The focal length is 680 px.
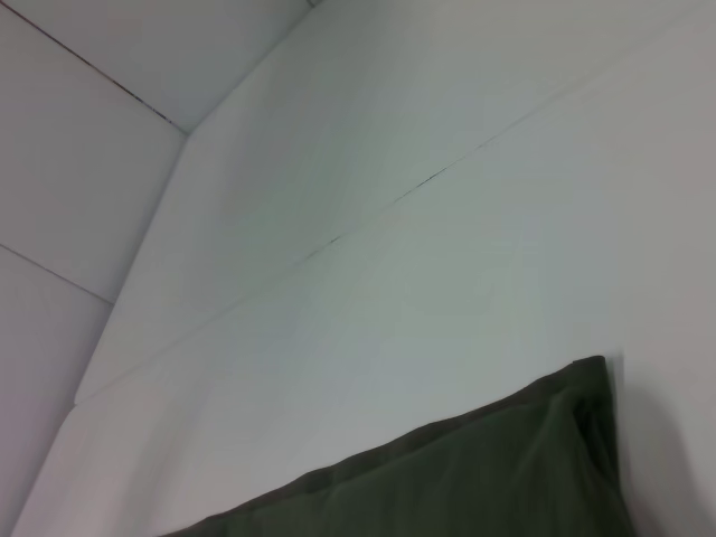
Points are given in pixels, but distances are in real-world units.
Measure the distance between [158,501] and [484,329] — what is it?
0.367m

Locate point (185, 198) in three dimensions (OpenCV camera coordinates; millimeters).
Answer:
(-293, -120, 1114)

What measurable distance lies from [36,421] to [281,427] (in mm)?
635

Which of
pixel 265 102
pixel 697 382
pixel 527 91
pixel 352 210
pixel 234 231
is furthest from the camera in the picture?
pixel 265 102

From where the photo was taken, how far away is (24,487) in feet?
3.077

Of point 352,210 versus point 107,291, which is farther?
point 107,291

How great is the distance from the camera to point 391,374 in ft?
1.423

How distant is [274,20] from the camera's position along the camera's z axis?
1122 mm

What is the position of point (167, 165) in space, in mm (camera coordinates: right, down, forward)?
(-371, -202, 1284)

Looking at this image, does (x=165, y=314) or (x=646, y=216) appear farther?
(x=165, y=314)

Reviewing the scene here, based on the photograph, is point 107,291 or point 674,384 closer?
point 674,384

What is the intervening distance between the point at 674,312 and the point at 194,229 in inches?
30.78

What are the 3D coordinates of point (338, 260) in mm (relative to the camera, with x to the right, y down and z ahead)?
(-22, -10, 578)

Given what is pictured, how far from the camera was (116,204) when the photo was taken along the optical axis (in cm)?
119.0

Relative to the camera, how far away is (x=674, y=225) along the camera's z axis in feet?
1.065

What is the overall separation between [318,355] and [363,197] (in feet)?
0.528

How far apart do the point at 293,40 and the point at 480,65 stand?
604 mm

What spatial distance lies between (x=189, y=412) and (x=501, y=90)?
40.5 centimetres

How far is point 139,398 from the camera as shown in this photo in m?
0.778

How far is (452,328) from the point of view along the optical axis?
41.0 cm

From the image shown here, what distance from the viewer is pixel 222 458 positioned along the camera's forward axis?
1.803 ft

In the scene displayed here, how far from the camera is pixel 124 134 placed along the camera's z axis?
124.2 centimetres

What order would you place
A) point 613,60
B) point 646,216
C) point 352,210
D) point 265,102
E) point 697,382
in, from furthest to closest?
1. point 265,102
2. point 352,210
3. point 613,60
4. point 646,216
5. point 697,382
